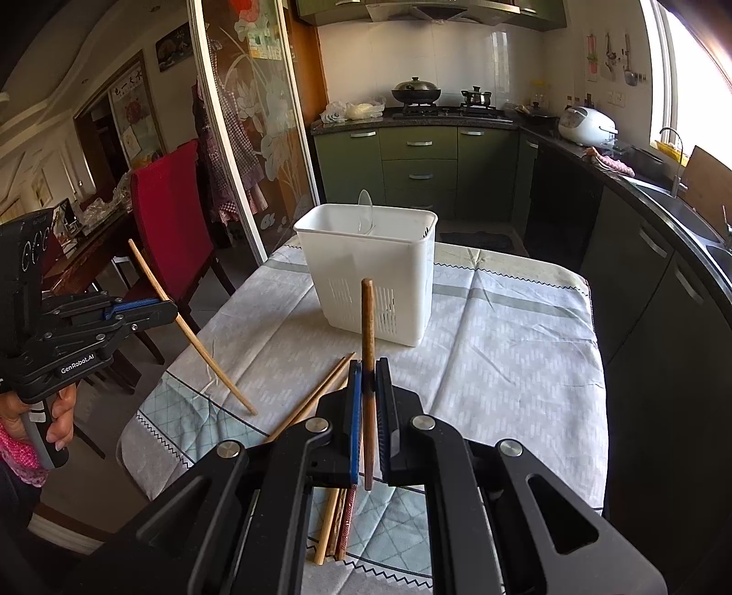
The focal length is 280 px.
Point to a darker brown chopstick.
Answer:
(367, 329)

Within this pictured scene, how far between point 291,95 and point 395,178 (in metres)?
0.820

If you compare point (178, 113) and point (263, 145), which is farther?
point (178, 113)

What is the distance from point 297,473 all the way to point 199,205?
1373 millimetres

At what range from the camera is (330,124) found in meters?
1.528

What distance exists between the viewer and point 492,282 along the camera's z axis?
16.21 inches

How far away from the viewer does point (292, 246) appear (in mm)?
574

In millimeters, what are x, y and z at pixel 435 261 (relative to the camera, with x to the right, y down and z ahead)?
(122, -69, 468)

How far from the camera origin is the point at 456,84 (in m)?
1.522

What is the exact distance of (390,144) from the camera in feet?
4.889

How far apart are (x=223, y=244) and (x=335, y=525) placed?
2414 millimetres

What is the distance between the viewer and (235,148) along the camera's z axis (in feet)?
2.761

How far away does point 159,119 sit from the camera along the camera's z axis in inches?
71.21

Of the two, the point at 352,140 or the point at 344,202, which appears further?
the point at 344,202

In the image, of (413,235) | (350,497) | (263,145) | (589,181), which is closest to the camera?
(350,497)

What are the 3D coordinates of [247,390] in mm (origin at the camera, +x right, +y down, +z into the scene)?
(-149, 113, 328)

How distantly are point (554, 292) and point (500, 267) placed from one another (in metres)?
0.104

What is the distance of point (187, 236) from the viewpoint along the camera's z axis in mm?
1038
